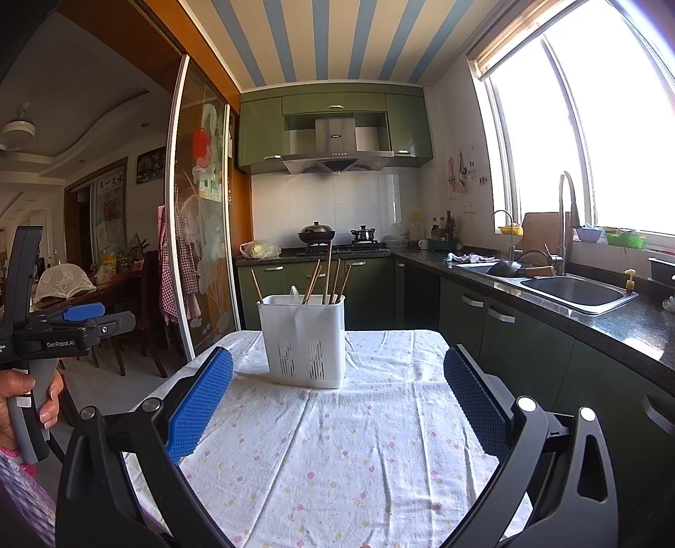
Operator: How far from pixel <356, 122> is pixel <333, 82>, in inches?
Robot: about 19.4 in
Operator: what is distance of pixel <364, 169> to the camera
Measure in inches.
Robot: about 96.1 in
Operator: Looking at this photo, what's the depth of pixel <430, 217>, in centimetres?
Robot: about 234.4 cm
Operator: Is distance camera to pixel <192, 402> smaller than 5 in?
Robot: yep
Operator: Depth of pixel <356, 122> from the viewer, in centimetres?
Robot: about 225.4 cm
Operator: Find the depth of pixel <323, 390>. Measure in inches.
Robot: about 16.9 in
